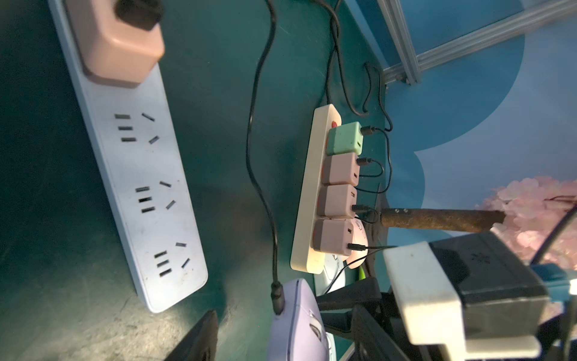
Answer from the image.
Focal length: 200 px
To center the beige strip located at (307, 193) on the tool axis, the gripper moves 34 mm to the right and 41 mm down.
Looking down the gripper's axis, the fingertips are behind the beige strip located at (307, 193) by 200 mm.
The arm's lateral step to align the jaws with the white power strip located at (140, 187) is 90 mm to the left.
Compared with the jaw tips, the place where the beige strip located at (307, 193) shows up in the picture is higher.
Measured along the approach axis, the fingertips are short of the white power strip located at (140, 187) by 52 mm.
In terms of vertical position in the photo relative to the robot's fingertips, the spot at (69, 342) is further down.
